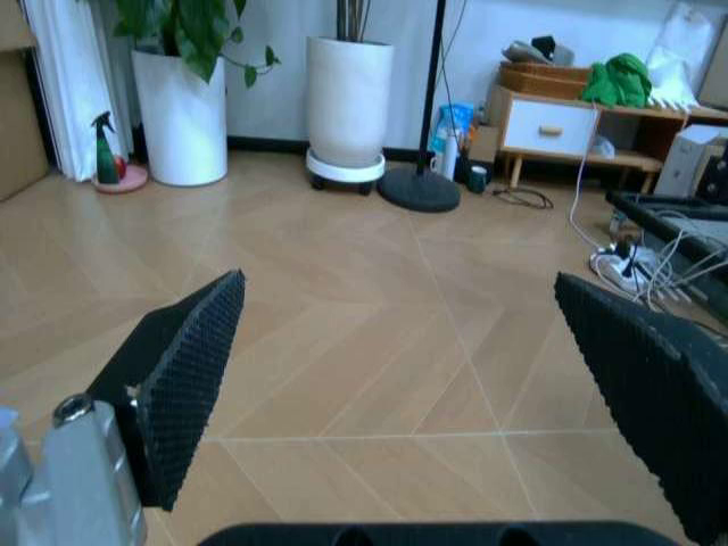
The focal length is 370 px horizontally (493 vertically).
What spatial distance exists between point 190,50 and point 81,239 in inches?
26.30

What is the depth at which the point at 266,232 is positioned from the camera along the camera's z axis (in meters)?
1.444

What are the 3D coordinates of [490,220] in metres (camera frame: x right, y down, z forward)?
(0.615, -0.197, 1.751)

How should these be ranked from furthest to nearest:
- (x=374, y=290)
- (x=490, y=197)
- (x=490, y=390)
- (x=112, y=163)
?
(x=490, y=197)
(x=112, y=163)
(x=374, y=290)
(x=490, y=390)

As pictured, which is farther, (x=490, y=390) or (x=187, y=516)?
(x=490, y=390)

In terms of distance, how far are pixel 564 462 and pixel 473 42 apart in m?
1.851

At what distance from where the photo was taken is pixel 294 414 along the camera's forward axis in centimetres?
82.4

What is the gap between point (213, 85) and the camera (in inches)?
63.56

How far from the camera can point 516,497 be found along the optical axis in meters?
0.738

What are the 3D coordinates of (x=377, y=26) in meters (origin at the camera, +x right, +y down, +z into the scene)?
(0.085, -1.027, 2.022)

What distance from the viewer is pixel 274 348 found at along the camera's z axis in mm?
973

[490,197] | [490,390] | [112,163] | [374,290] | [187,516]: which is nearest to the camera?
[187,516]

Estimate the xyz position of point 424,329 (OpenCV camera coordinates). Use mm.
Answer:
(189, 120, 1099)

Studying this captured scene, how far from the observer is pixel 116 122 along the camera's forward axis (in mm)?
1693

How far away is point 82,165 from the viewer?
5.226 ft

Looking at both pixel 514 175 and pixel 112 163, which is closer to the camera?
pixel 112 163

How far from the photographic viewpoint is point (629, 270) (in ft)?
4.573

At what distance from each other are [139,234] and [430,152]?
5.088ft

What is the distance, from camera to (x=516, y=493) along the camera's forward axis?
2.439 ft

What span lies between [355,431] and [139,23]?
1302 mm

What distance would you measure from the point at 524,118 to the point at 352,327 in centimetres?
145.6

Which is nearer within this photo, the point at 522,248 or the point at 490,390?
the point at 490,390

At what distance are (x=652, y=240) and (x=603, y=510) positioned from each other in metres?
1.216
